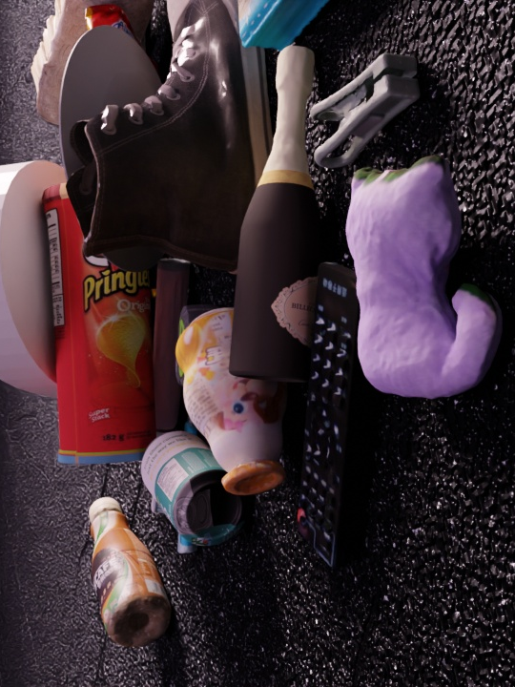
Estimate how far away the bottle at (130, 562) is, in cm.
81.8
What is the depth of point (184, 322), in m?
0.605
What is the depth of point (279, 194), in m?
0.458
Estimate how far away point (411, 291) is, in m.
0.345
